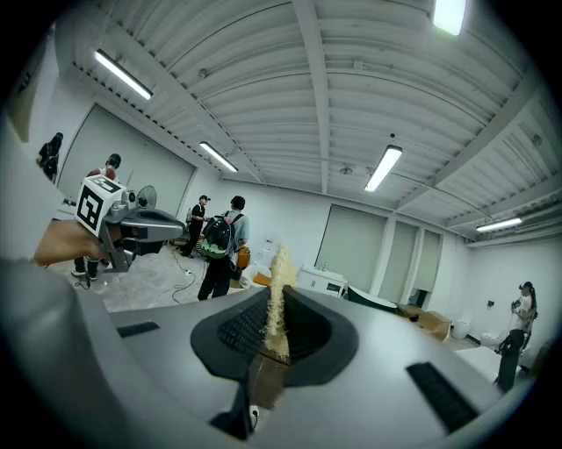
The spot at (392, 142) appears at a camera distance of 4.3 feet.
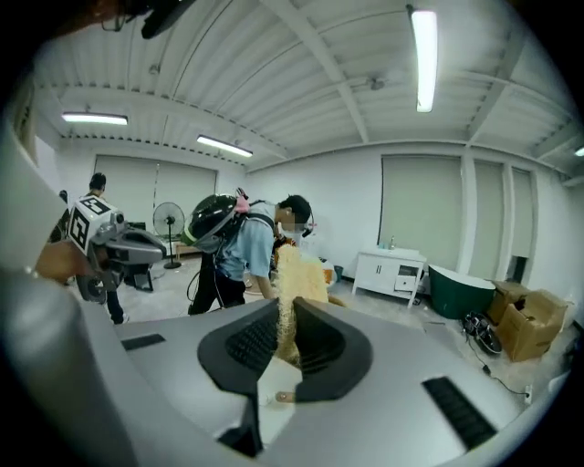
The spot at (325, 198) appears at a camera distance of 9.5 feet.
